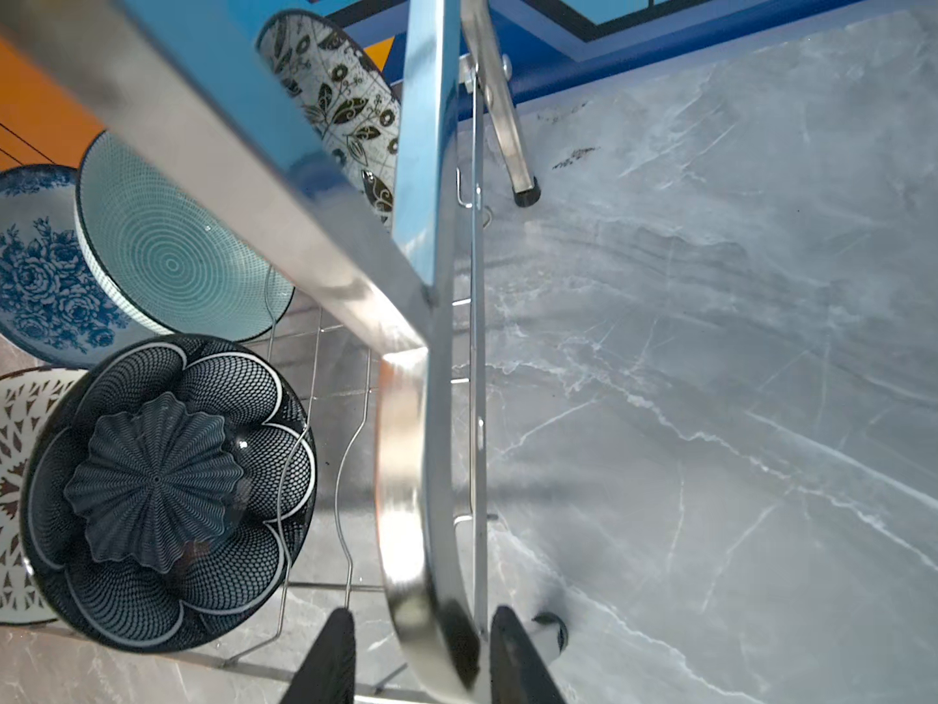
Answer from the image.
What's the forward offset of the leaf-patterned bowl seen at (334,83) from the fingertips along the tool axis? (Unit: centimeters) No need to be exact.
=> ~18 cm
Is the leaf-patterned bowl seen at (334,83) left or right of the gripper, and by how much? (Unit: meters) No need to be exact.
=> 0.04 m left
